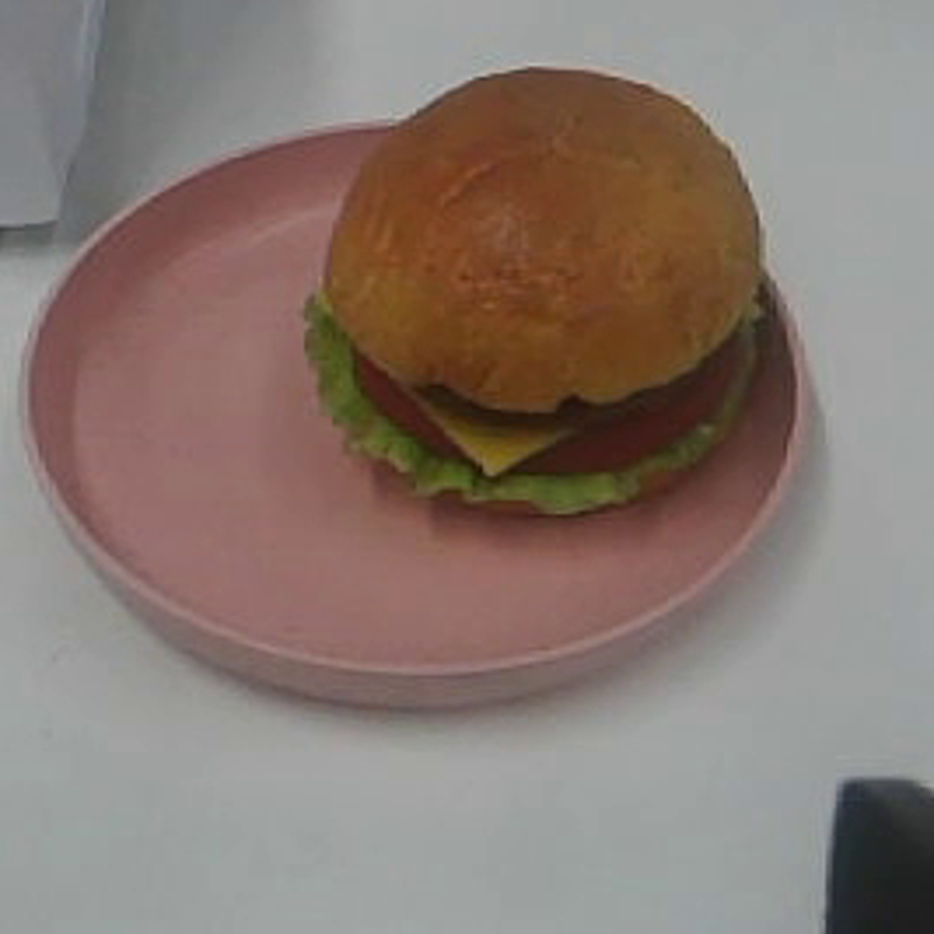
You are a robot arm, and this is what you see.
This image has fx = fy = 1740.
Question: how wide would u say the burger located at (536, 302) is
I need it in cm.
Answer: 10.5 cm

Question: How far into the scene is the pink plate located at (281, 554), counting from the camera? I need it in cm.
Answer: 44.9 cm

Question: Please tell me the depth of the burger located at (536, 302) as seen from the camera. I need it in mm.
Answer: 393 mm

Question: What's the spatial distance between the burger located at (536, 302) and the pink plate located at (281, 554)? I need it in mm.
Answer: 100 mm

